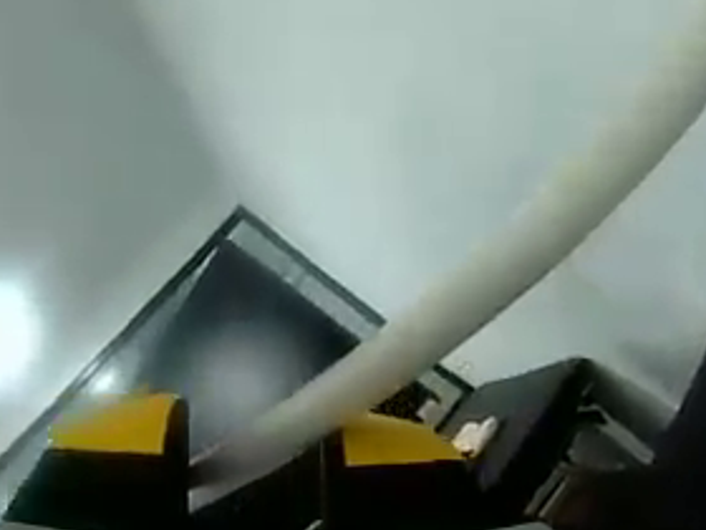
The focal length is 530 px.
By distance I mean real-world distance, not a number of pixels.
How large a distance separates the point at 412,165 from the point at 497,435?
2.938 ft

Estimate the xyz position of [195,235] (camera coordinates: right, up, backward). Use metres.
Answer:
(-0.820, 0.142, -2.701)

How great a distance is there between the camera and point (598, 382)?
137.2 cm

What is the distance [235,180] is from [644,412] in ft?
6.531

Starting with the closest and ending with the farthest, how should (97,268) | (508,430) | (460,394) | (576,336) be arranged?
(576,336) → (508,430) → (97,268) → (460,394)

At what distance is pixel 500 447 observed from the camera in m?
1.438

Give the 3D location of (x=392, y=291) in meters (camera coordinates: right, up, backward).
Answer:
(0.160, -0.110, -2.177)

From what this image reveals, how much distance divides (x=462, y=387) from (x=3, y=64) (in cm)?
237.7

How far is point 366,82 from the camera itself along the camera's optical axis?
104.2 cm

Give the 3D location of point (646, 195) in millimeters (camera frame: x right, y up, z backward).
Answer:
(471, 85, -751)

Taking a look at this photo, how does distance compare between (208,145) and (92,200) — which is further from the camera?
(208,145)

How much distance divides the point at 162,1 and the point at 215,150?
97.7 centimetres

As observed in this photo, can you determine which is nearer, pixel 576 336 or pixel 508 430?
pixel 576 336

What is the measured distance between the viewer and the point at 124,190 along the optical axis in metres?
2.033

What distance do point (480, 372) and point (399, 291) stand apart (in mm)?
566

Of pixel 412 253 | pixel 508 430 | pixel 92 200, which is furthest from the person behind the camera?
pixel 92 200

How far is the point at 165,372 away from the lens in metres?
0.753

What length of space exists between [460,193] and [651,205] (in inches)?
19.01

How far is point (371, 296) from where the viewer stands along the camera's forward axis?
2495mm

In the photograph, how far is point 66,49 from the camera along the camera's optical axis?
137.9 cm

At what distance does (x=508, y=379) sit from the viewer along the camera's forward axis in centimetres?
200.3

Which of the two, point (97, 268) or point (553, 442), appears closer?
point (553, 442)

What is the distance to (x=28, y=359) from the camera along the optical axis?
215.2 centimetres
